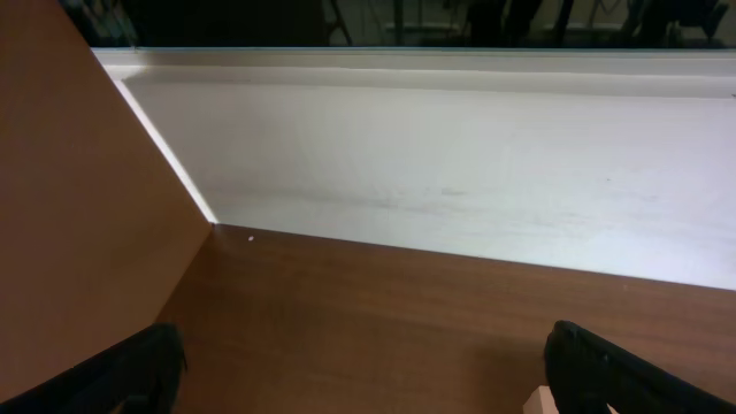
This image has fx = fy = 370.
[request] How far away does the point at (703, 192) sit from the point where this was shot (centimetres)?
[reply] The depth is 50.2 cm.
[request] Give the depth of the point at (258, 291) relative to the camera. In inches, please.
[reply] It's roughly 28.6 in from the lens.
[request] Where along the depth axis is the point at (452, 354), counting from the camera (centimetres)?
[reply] It's roughly 60.6 cm from the lens.
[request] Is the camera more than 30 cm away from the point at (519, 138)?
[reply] yes
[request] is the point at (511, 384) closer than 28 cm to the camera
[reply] no
